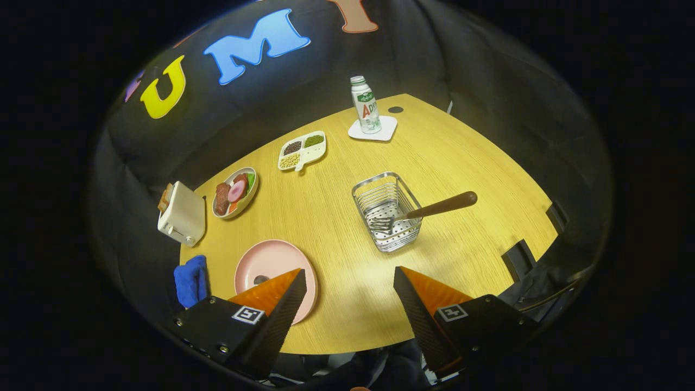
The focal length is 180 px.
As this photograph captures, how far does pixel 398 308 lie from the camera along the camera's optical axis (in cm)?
21.6

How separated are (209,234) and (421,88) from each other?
3.503 ft

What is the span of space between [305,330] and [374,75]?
916mm

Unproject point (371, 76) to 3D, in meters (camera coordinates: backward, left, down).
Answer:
(-0.543, -0.078, -0.584)

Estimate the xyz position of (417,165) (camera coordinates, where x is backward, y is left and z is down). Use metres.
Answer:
(-0.373, -0.147, -0.096)

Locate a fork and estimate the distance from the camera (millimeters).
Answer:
[423, 210], 171 millimeters

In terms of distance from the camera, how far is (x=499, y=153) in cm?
32.0

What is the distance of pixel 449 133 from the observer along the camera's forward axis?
403 millimetres

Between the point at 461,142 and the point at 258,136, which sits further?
the point at 258,136

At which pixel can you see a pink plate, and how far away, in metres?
(270, 260), 0.324 metres

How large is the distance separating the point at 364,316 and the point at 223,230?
1.553 feet

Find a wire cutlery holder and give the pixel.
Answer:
[386,212]

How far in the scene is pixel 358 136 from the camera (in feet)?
1.608

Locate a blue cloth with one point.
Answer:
(191, 281)

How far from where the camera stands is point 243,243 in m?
0.385

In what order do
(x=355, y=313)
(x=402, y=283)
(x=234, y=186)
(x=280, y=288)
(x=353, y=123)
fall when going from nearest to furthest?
(x=280, y=288) < (x=402, y=283) < (x=355, y=313) < (x=234, y=186) < (x=353, y=123)

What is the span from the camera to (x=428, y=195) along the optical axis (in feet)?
1.053

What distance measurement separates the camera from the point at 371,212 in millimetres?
318

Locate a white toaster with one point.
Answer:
(182, 215)

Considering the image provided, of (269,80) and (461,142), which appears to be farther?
(269,80)

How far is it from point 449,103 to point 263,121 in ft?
2.736

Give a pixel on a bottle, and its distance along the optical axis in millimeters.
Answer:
[365, 105], 407 millimeters

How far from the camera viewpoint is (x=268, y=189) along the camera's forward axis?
48.1cm
